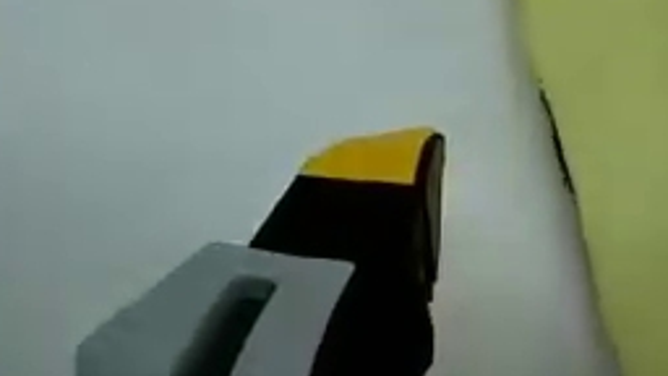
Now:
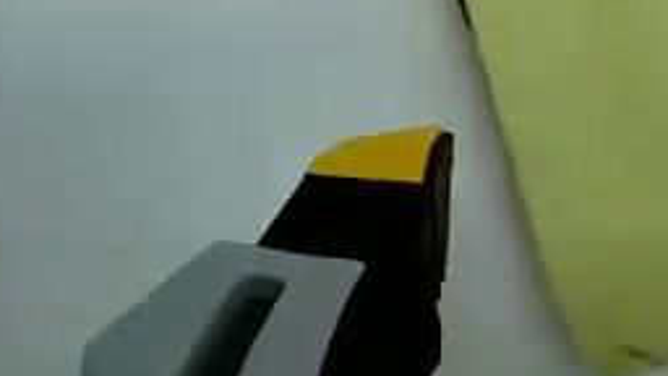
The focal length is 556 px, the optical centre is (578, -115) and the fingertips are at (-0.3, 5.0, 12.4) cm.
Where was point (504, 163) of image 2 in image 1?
[589, 288]
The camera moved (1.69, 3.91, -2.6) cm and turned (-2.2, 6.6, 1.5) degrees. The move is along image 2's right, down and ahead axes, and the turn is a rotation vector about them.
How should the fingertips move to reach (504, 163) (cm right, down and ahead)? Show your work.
Same point in image 1: (589, 288)
Lens distortion: too large to triangulate
Estimated depth ≈ 15.8 cm
Right of the camera ≈ -2.3 cm
Down from the camera ≈ 8.7 cm
Offset = (right, down, depth) - fingertips = (-2.3, 8.7, 15.8) - (-0.3, 5.0, 12.4) = (-2.0, 3.7, 3.4) cm
Between the fingers? no
